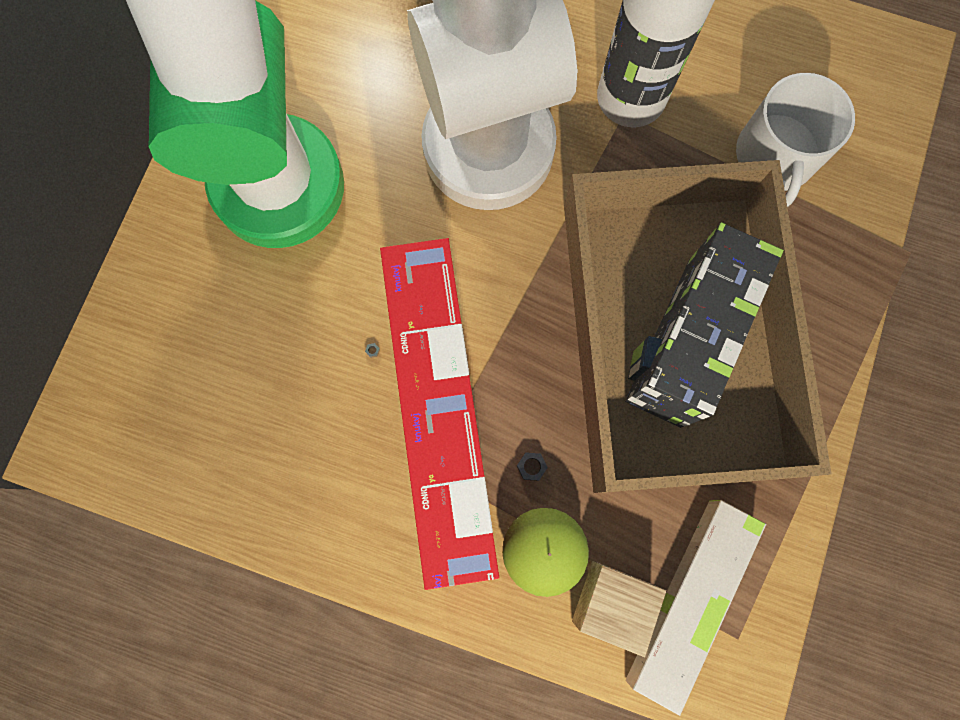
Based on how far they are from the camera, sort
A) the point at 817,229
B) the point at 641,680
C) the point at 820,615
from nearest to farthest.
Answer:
1. the point at 641,680
2. the point at 817,229
3. the point at 820,615

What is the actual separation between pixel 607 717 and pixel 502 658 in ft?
2.391

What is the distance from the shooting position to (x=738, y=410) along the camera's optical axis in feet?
2.421

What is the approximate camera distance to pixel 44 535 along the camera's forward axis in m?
1.363

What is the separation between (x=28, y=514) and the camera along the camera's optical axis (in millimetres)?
1371

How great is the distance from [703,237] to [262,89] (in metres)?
0.455

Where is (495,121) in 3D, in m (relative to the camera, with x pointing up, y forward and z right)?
(0.205, 0.638, 0.013)

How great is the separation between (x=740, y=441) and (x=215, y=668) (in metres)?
1.045

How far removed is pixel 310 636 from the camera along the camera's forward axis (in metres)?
1.330

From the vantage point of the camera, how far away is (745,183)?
0.739 metres

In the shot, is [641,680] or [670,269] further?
[670,269]

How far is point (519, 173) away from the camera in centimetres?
75.5

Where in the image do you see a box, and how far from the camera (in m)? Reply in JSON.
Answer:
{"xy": [438, 416], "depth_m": 0.550}

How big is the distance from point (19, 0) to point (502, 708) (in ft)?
4.006

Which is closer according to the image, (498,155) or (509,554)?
(509,554)

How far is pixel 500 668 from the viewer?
1319mm

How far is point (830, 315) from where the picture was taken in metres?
0.760

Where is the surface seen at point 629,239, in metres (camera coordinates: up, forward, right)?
(0.126, 0.773, 0.156)
